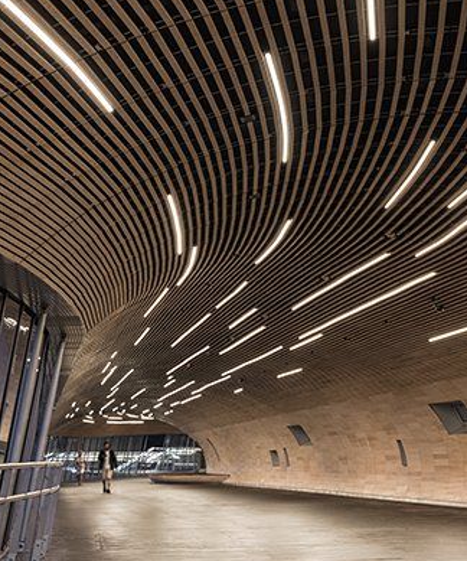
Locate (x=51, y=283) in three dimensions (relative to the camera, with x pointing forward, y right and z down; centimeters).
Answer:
(1317, -259, 4)

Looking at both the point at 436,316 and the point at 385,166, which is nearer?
the point at 385,166

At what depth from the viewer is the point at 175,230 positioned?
13946 millimetres

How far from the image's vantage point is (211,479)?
2237 inches

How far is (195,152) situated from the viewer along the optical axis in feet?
35.0

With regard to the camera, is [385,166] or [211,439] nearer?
[385,166]

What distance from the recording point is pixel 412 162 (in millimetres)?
11782

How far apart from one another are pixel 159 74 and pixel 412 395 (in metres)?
22.1

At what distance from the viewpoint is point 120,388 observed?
4581 cm

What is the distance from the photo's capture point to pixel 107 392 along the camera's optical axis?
4828 centimetres

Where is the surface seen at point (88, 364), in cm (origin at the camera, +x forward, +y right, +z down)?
(2781, -435, 251)

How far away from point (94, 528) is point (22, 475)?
25.9ft

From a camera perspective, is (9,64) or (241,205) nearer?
(9,64)

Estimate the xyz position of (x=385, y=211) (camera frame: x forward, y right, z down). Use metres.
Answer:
(14.10, 2.37, -1.08)

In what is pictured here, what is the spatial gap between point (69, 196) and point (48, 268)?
7.01 feet

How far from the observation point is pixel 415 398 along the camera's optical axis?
2887 cm

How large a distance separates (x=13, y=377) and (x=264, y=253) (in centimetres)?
495

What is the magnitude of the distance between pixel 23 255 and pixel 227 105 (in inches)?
145

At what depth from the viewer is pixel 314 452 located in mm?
41051

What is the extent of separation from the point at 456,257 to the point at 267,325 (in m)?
8.96

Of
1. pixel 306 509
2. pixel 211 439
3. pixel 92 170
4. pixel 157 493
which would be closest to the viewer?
pixel 92 170

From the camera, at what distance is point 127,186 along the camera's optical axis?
11.1m

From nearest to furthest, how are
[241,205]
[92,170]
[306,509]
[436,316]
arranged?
1. [92,170]
2. [241,205]
3. [436,316]
4. [306,509]
